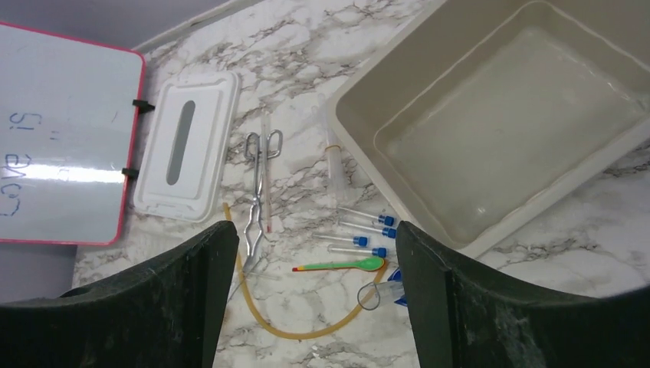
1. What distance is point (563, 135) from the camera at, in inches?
About 14.9 inches
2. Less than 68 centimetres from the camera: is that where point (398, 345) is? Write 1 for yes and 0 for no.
1
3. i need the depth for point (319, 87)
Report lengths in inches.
About 21.4 inches
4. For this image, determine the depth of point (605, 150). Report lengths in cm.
About 24.1 centimetres
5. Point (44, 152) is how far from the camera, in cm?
About 63.5 centimetres
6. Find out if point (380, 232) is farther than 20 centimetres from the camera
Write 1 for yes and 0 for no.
1
